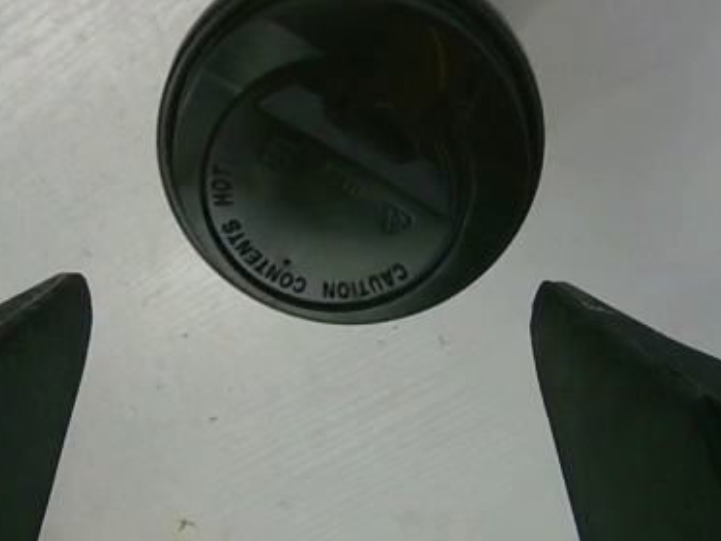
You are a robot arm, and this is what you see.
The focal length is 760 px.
Looking at this photo, what's the depth of the black lid located at (352,134)? -> Around 6.4 in
how far away is the spot at (267,265) from the camera in this shot -> Around 7.0 in
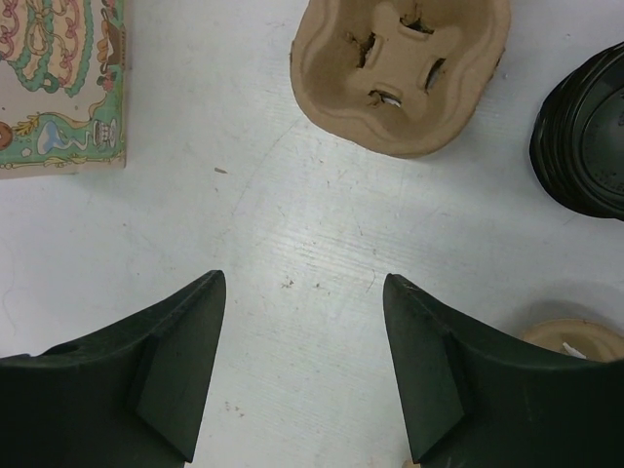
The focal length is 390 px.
Looking at this photo, what's the depth of the round black lid located at (584,132)? -> Around 7.6 in
how far away is the brown pulp cup carrier located at (400,69) from the camera in this shot -> Around 9.4 in
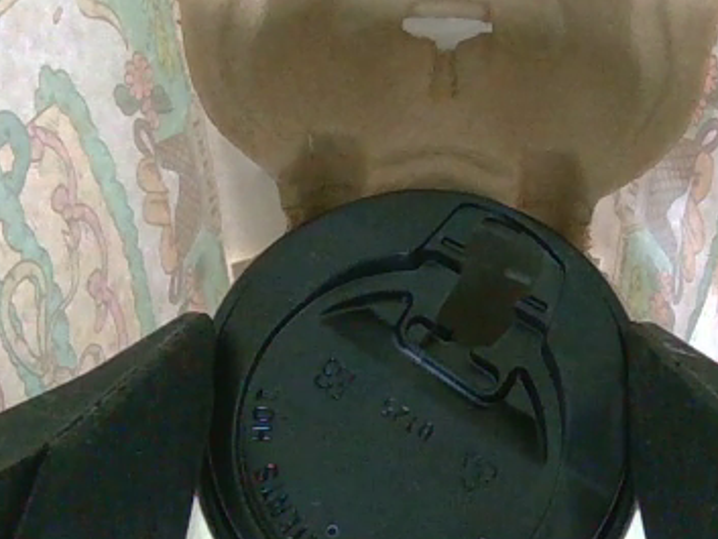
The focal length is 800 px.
Looking at this photo, what's the depth of the takeout coffee located at (420,430)? -> Around 5.6 in
how far away is the spot at (476,216) from the camera in this shot -> Around 5.9 in
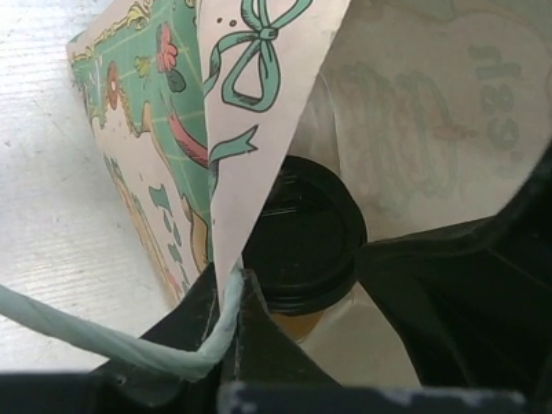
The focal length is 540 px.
Looking at this photo, what's the depth of the spot at (441,248)? -> Around 4.6 in
how far away is the spot at (274,103) from the camera in this shot -> Around 3.7 in
